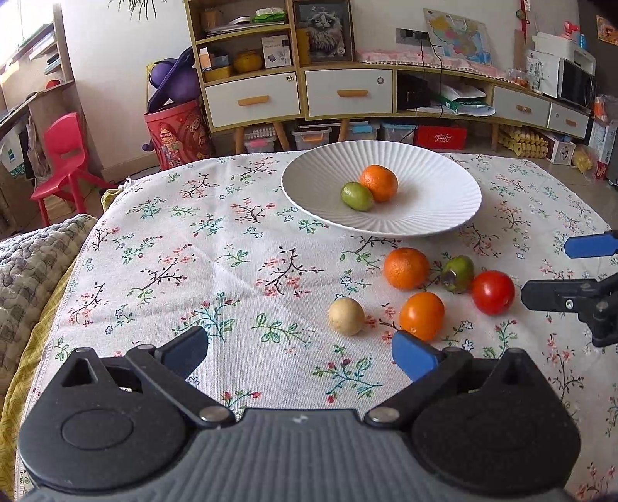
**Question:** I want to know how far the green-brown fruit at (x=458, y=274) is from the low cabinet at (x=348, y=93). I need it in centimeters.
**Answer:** About 106.1 centimeters

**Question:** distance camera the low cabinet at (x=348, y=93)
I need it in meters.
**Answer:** About 0.999 meters

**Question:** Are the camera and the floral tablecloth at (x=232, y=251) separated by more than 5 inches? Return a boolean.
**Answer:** True

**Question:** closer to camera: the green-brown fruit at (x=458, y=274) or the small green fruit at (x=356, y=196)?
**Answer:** The green-brown fruit

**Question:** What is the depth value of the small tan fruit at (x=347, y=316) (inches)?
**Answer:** About 7.4 inches

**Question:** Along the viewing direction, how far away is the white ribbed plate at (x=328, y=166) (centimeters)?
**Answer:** About 33.8 centimeters

